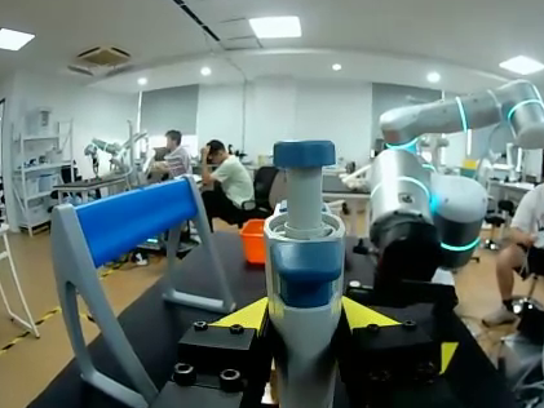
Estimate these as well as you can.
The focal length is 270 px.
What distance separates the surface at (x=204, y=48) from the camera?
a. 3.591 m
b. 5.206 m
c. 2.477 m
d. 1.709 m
a.
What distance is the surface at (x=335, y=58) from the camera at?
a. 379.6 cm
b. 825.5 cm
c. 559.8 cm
a.
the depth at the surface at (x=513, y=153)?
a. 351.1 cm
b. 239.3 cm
a.
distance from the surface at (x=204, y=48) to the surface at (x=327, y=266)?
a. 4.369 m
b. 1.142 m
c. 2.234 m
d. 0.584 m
a.
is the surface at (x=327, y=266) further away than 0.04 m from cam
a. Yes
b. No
a.
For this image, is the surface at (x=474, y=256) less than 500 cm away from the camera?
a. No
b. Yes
b.
